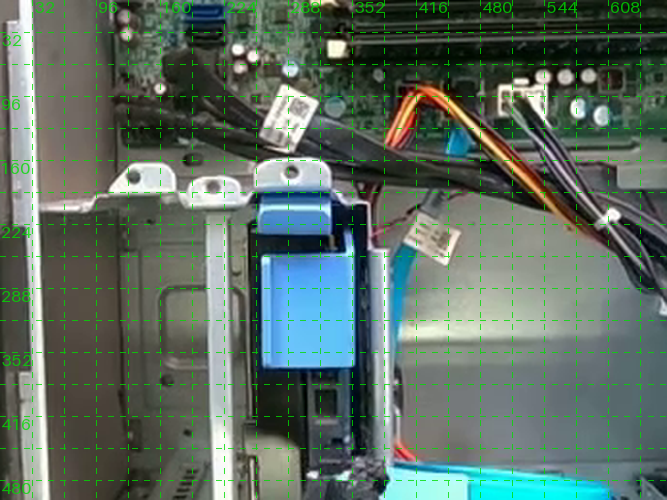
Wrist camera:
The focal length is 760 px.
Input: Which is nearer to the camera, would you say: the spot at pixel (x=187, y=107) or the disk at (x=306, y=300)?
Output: The disk at (x=306, y=300) is nearer the lens.
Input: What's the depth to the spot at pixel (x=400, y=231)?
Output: 275 mm, roughly.
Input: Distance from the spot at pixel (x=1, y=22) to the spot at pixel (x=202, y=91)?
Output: Estimated: 101 mm.
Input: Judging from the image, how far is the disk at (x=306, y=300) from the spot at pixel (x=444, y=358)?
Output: That's roughly 175 mm.
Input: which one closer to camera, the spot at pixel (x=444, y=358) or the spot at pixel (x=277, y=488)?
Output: It looks like the spot at pixel (x=277, y=488) is nearer.
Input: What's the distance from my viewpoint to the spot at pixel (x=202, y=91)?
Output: It's about 252 mm away.
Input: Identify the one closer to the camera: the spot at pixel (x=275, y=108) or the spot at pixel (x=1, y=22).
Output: The spot at pixel (x=1, y=22) is closest.
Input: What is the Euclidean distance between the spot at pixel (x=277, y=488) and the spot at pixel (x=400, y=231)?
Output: Around 119 mm.
